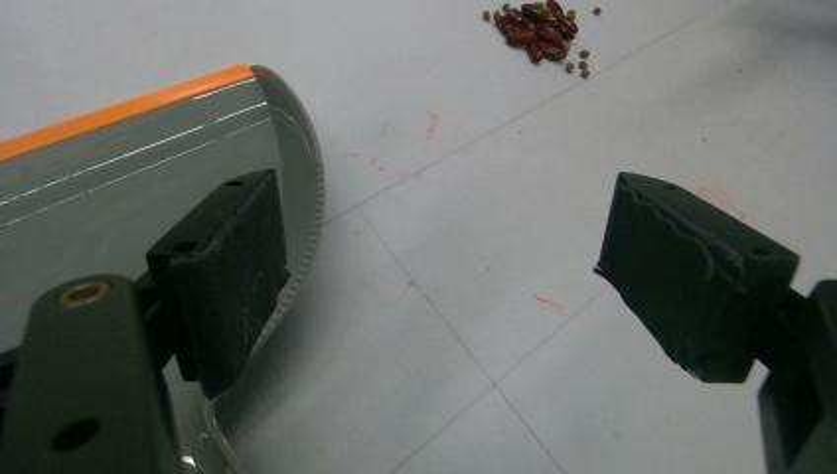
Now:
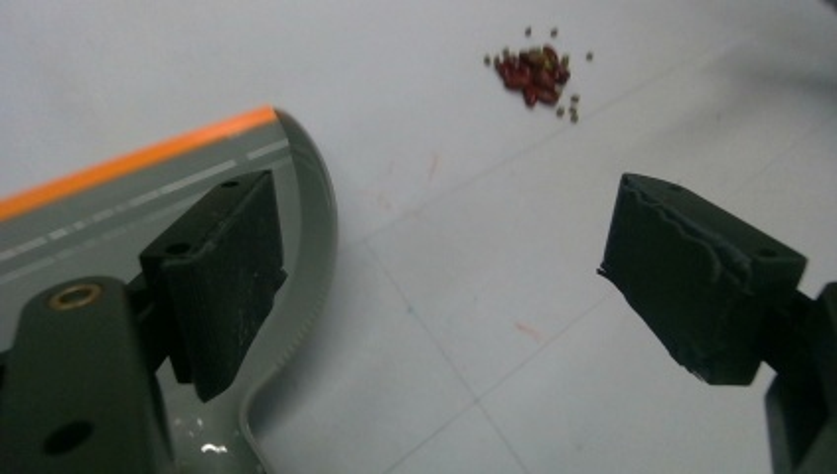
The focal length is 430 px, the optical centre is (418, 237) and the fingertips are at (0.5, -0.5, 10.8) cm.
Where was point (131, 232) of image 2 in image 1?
[87, 195]
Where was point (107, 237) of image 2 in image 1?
[60, 203]
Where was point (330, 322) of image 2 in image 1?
[319, 300]
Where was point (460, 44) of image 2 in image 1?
out of view
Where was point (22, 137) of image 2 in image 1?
out of view
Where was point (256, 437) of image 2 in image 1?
[229, 436]
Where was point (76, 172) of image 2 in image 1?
[22, 133]
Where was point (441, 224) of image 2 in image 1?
[443, 187]
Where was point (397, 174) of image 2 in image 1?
[392, 135]
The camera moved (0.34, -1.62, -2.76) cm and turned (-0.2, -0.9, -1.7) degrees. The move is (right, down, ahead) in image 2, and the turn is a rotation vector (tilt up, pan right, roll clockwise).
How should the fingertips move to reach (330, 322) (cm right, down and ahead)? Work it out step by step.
In image 1: (319, 300)
Lens distortion: small
Corrected for the turn = (319, 300) rotated by (0.2, 0.9, 1.7) degrees = (324, 295)
Disparity in y = 295 - 322 = -27 px
Pixels from centre = 295 - 237 = 58 px
Depth = (focal length * move down - pixels from centre * move ahead) / disparity = (430 * (-1.62) - 58 * (-2.76)) / (-27) = (-696.6 - (-160.08)) / (-27) = -536.52 / (-27) = 19.9 cm
Right of the camera = (x - centre x) * depth / focal length = (330 - 418) * 19.9 / 430 = -4.1 cm
Down from the camera = (y - centre y) * depth / focal length = (322 - 237) * 19.9 / 430 = 3.9 cm
Offset = (right, down, depth) - fingertips = (-4.1, 3.9, 19.9) - (0.5, -0.5, 10.8) = (-4.6, 4.4, 9.1) cm
Would closing now pinch that exact spot? no
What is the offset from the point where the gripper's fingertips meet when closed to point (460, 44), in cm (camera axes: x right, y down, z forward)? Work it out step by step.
In image 1: out of view, so can't triangulate
Depth ~ 29.0 cm
Right of the camera = (x - centre x) * depth / focal length = (460 - 418) * 29.0 / 430 = 2.8 cm
Down from the camera = (y - centre y) * depth / focal length = (44 - 237) * 29.0 / 430 = -13.0 cm
Offset = (right, down, depth) - fingertips = (2.8, -13.0, 29.0) - (0.5, -0.5, 10.8) = (2.3, -12.5, 18.2) cm
Would closing now pinch that exact spot? no
